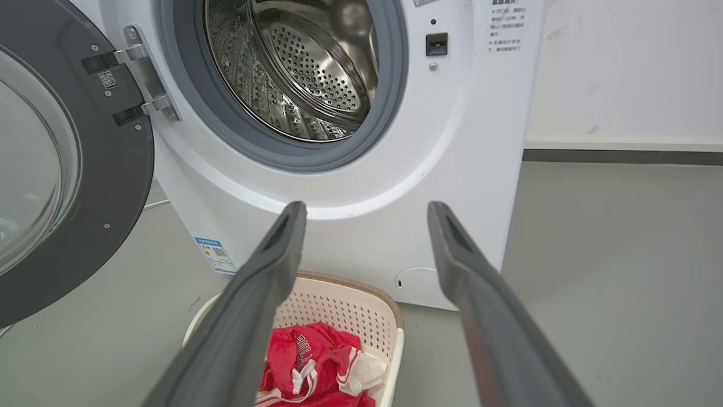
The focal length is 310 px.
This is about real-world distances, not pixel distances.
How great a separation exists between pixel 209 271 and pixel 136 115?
46.4 centimetres

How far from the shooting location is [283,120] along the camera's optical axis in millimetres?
643

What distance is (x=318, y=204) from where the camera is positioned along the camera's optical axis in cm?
50.9

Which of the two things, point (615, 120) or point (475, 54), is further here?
point (615, 120)

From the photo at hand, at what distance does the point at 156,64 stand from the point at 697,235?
109.1cm

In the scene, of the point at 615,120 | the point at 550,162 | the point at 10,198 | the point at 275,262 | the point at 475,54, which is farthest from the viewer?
the point at 550,162

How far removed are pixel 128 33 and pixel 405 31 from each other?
38.5cm

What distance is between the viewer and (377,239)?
50.2 cm

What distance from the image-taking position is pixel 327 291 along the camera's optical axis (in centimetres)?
53.6

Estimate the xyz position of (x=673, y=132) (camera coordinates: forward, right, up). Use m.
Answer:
(0.793, 0.838, 0.189)

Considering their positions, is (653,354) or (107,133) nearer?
(107,133)

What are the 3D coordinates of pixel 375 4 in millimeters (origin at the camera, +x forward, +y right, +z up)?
(310, 14, 205)

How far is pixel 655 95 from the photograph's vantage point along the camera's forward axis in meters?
0.756

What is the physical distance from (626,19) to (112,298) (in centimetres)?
141.5

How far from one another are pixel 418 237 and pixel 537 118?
2.104 ft

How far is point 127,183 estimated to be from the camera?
44.9 cm

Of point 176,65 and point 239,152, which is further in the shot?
point 239,152

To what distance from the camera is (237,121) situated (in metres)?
0.504

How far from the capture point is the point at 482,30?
0.930 feet

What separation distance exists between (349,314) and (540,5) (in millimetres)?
500

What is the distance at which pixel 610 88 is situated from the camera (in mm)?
777

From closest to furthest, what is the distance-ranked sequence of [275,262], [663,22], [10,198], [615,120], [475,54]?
[275,262] → [475,54] → [10,198] → [663,22] → [615,120]

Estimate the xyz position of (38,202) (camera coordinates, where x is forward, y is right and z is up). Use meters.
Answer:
(0.374, -0.409, 0.000)
